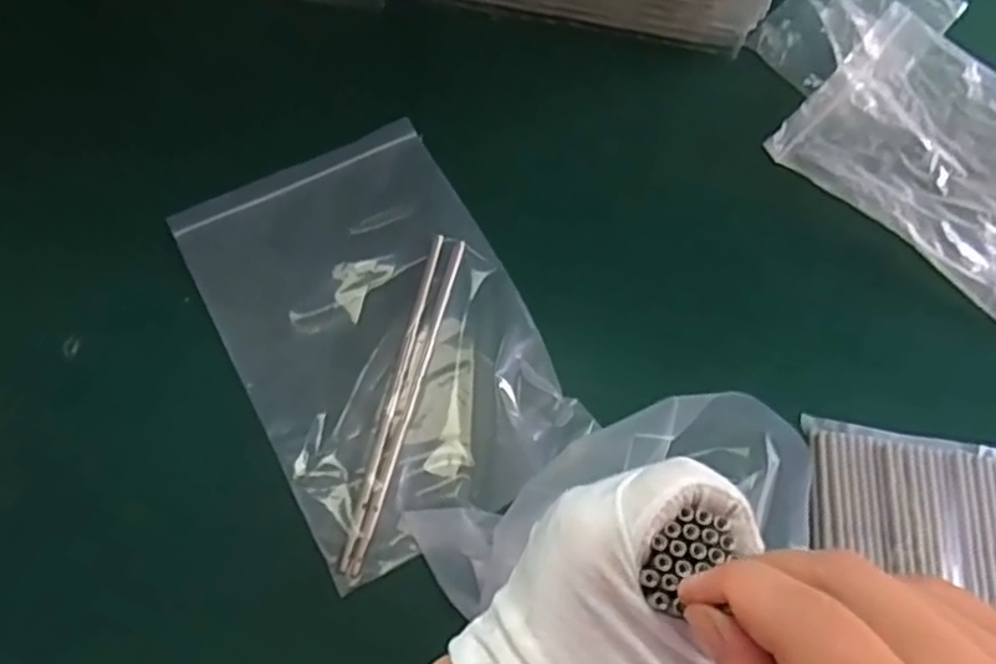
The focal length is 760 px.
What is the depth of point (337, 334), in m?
0.53
